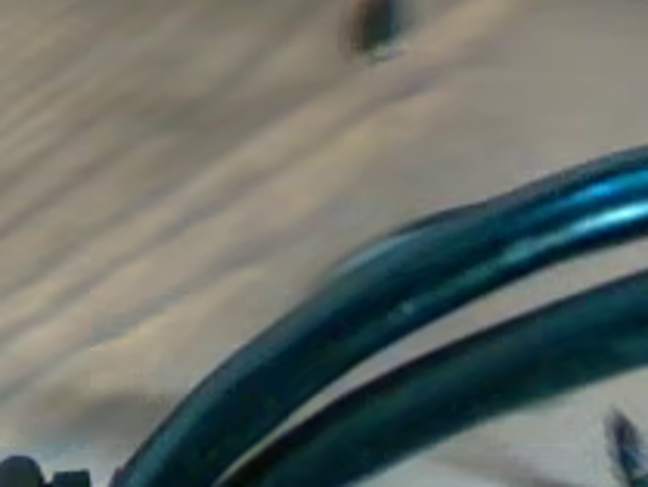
Prompt: What distance is the spot at pixel 292,153 from the camera at?
Options: 20 centimetres | 57 centimetres | 34 centimetres | 12 centimetres
Response: 34 centimetres

Prompt: Where along the depth axis is the spot at pixel 159,404, counting from the camera?
Options: 6 centimetres | 10 centimetres | 18 centimetres | 30 centimetres
Response: 30 centimetres

Prompt: How far from the camera would you say the spot at pixel 283,175 is?
Options: 34 centimetres | 73 centimetres | 49 centimetres | 107 centimetres
Response: 34 centimetres

Prompt: How far into the scene is the spot at pixel 57,26, counting from the camera?
Options: 32 centimetres | 50 centimetres | 20 centimetres
Response: 32 centimetres

Prompt: How far away does the spot at pixel 355,255 sit from the point where this was shot?
Options: 34 centimetres | 63 centimetres
Response: 34 centimetres

Prompt: How much distance separates the camera from the spot at pixel 196,150?
Options: 33 centimetres | 18 centimetres | 60 centimetres | 10 centimetres
Response: 33 centimetres

Prompt: How far off is the spot at pixel 125,153 from whoever took this picture?
Options: 328 centimetres | 69 centimetres | 32 centimetres | 150 centimetres
Response: 32 centimetres

